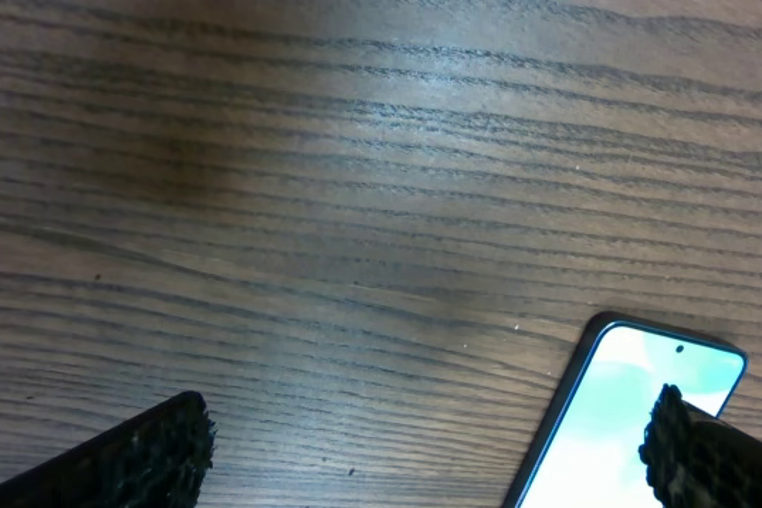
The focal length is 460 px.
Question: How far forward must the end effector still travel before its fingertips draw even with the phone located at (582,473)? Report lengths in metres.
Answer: 0.059

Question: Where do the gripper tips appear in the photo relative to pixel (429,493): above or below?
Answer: above

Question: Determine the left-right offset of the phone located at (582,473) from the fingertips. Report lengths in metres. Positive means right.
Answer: 0.061

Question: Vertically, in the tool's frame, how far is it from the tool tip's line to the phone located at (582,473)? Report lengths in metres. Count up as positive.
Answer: -0.090

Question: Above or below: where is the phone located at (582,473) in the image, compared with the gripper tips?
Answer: below

